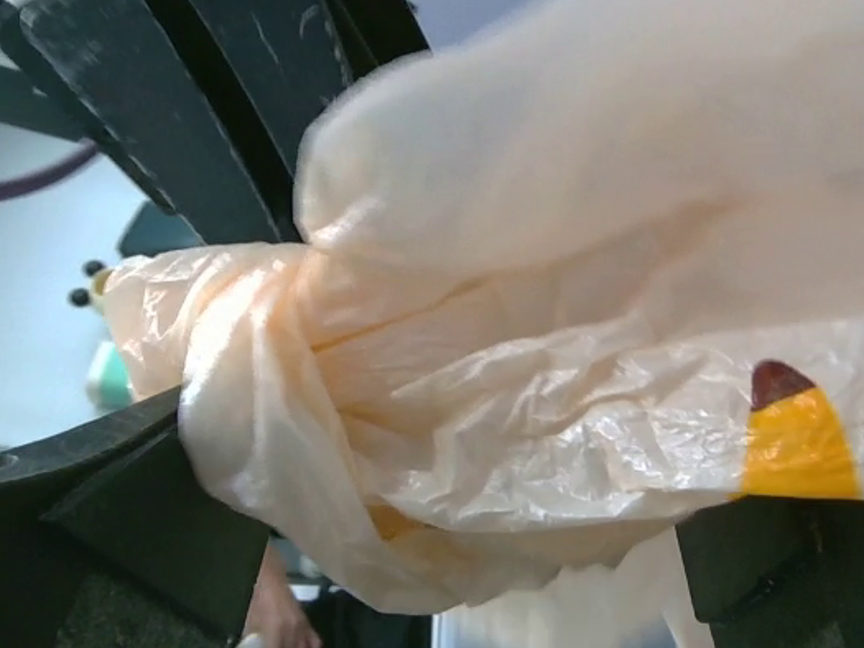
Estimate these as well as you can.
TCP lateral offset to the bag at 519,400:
Right: 0.009 m
